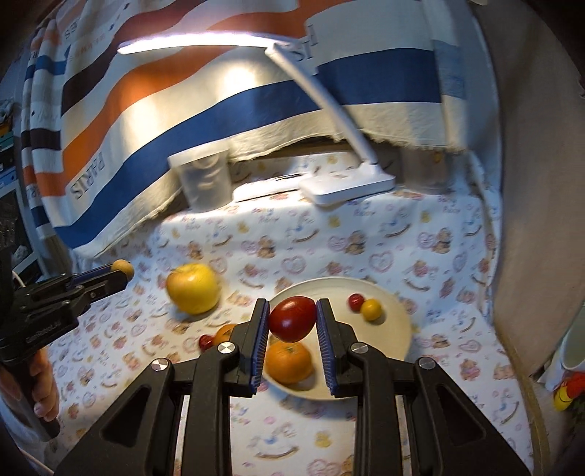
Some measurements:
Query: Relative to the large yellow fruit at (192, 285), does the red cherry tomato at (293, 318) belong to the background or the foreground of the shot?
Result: the foreground
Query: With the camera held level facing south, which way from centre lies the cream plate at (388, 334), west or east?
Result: west
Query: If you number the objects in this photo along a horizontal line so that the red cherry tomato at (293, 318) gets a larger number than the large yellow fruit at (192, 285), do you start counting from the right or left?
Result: left
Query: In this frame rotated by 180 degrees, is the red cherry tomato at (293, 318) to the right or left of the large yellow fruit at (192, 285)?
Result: left
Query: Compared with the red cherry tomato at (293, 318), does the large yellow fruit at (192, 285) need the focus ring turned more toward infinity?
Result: yes
